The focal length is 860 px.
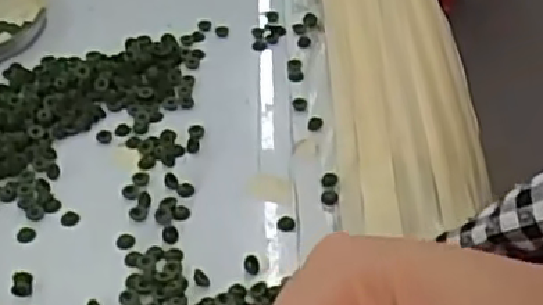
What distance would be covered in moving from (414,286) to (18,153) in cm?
23.7

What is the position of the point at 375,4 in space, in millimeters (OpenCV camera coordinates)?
(55, -78, 452)

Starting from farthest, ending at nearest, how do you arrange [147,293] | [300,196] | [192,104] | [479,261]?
[192,104] > [300,196] > [147,293] > [479,261]

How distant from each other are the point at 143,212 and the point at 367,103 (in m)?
0.113

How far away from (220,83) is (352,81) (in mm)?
64

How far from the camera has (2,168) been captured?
14.49 inches

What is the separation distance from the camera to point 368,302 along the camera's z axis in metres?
0.177

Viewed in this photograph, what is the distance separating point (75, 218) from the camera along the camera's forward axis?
351mm

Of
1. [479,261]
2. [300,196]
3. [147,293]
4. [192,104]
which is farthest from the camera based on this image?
[192,104]

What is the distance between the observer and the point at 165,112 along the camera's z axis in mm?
397

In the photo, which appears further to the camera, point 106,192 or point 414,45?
point 414,45

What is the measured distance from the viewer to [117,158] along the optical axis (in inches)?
14.81

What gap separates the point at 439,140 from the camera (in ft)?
1.216

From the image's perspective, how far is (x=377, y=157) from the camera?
14.42 inches

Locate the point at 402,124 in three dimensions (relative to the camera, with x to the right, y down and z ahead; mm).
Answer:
(57, -13, 377)

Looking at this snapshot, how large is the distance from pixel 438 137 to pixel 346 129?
4.0cm

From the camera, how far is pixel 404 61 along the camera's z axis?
1.344 ft

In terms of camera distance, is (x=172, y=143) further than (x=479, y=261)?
Yes

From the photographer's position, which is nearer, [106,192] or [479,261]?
[479,261]

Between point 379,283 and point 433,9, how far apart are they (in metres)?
0.307

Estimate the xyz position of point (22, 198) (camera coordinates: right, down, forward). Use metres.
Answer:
(-0.101, 0.019, 0.357)

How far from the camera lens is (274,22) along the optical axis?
0.450 metres
